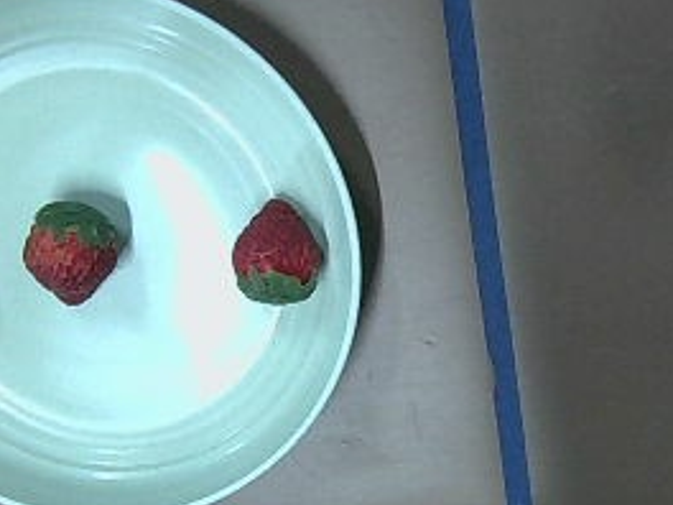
From the viewpoint of this photo, the spot at pixel (49, 340) is 45.9 centimeters away.
The camera is separated from the spot at pixel (65, 373) by 46.1 centimeters.
Measured from the camera, the spot at pixel (65, 118) is 44.3 centimeters away.
The spot at pixel (103, 67) lies at roughly 43.6 centimeters from the camera.
Looking through the camera, the spot at pixel (307, 307) is about 44.1 centimeters away.
The range from the camera to the spot at pixel (342, 363) is 43.3 centimeters.
Relative to the camera, the spot at pixel (462, 335) sits at a depth of 44.5 centimeters.
Between the spot at pixel (307, 307) and the spot at pixel (103, 67), the distance is 11.2 centimeters.
